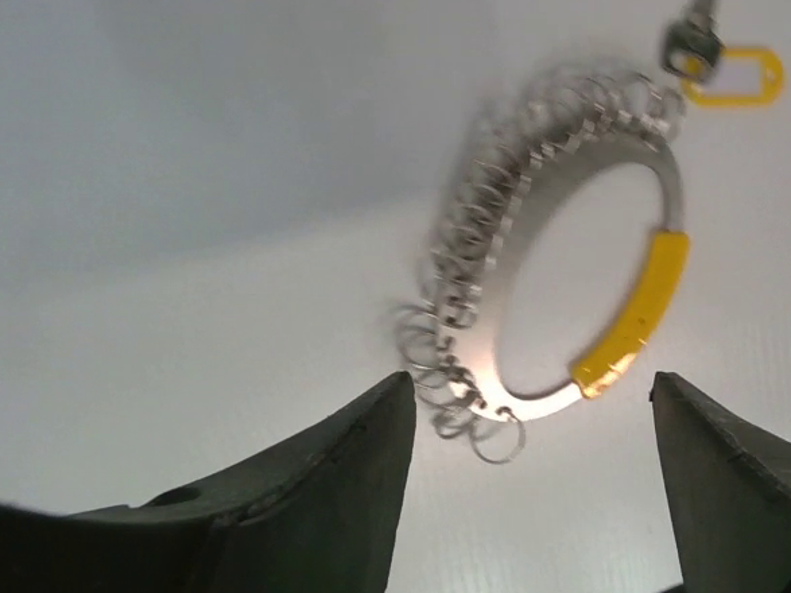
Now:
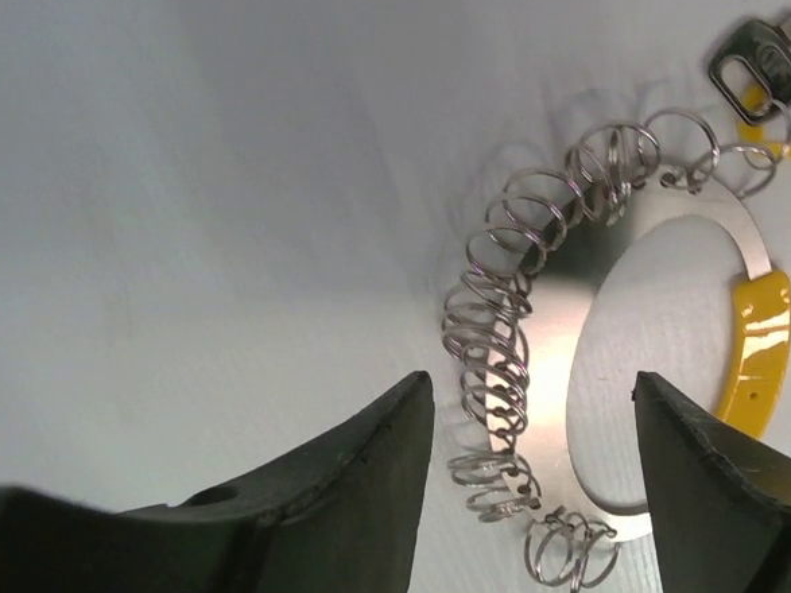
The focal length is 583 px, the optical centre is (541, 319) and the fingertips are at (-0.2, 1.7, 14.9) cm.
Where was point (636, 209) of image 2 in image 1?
[589, 153]
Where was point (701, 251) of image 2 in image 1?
[636, 192]
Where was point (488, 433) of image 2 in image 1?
[438, 344]
